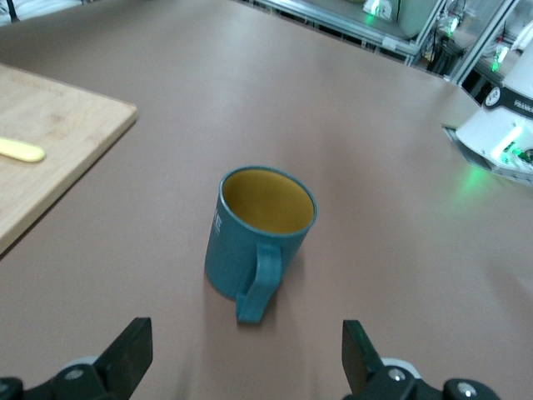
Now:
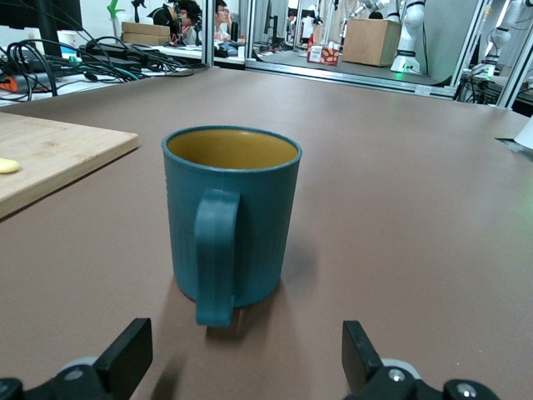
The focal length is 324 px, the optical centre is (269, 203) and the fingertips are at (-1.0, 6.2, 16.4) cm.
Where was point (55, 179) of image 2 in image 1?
[79, 168]
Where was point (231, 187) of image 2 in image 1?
[275, 242]
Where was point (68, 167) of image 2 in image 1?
[88, 154]
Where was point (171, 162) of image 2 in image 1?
[230, 218]
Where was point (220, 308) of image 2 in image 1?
[256, 313]
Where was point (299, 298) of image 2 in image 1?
[294, 293]
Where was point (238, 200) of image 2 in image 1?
[280, 253]
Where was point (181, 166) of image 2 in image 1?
[240, 226]
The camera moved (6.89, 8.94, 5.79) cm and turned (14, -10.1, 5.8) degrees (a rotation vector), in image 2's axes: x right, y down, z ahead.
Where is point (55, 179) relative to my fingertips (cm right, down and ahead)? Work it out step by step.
Match in image 1: (79, 168)
Lens distortion: small
Corrected for the turn = (79, 168) rotated by (-14, 10.1, -5.8) degrees = (149, 263)
Parallax in x = 149 − 55 = 94 px
Pixels from centre = 149 − 269 = -120 px
Depth = (focal length × move right − pixels from centre × move ahead) ÷ parallax = (324 × 6.89 − (-120) × 5.79) ÷ 94 = (2232.36 − (-694.8)) ÷ 94 = 2927.16 ÷ 94 = 31.1 cm
Right of the camera ≈ -20.8 cm
Down from the camera ≈ -2.3 cm
From the fingertips = (right, down, depth) − fingertips = (-20.8, -2.3, 31.1) − (-1.0, 6.2, 16.4) = (-19.8, -8.5, 14.7) cm
Would closing now pinch that exact spot? no
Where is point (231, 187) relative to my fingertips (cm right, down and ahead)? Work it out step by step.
Match in image 1: (275, 242)
Lens distortion: small
Corrected for the turn = (275, 242) rotated by (-14, 10.1, -5.8) degrees = (344, 324)
Parallax in y = 324 − 187 = 137 px
Pixels from centre = 324 − 203 = 121 px
Depth = (focal length × move down − pixels from centre × move ahead) ÷ parallax = (324 × 8.94 − 121 × 5.79) ÷ 137 = (2896.56 − 700.59) ÷ 137 = 2195.97 ÷ 137 = 16.0 cm
Right of the camera = (x − centre x) × depth ÷ focal length = (231 − 269) × 16.0 ÷ 324 = -1.9 cm
Down from the camera = (y − centre y) × depth ÷ focal length = (187 − 203) × 16.0 ÷ 324 = -0.8 cm
From the fingertips = (right, down, depth) − fingertips = (-1.9, -0.8, 16.0) − (-1.0, 6.2, 16.4) = (-0.9, -7.0, -0.4) cm
Would closing now pinch that exact spot? no
